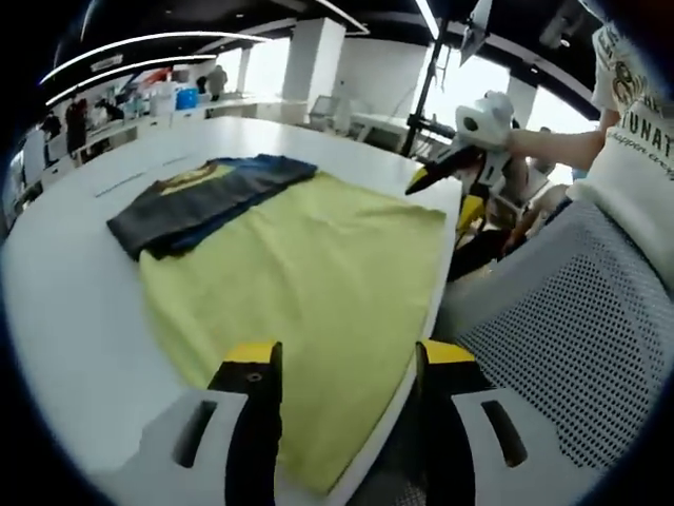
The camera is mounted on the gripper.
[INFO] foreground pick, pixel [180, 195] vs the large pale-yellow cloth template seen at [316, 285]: the large pale-yellow cloth template seen at [316, 285]
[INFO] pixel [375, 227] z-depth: 28.1 cm
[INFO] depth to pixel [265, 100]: 254.8 cm
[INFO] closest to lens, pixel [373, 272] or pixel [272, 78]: pixel [373, 272]
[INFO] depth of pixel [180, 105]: 149.4 cm
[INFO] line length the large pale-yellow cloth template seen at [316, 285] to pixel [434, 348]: 11.7 cm
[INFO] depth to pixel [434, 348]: 9.8 cm
